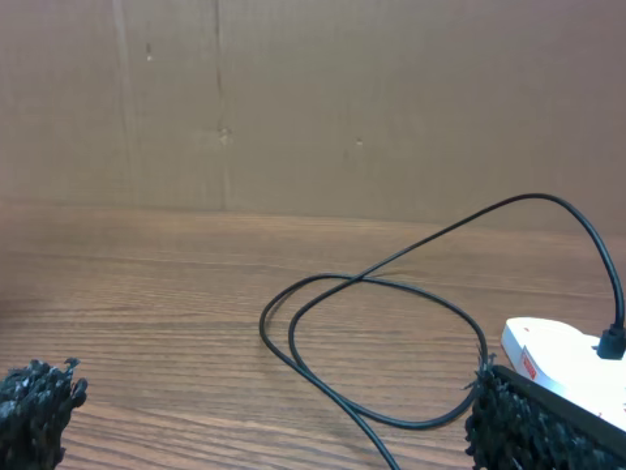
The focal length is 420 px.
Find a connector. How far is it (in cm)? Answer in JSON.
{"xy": [613, 338], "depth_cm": 28.5}
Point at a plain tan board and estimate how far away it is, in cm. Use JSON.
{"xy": [419, 109], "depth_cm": 54.8}
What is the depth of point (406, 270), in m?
0.497
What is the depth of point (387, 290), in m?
0.460
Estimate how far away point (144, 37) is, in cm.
56.0
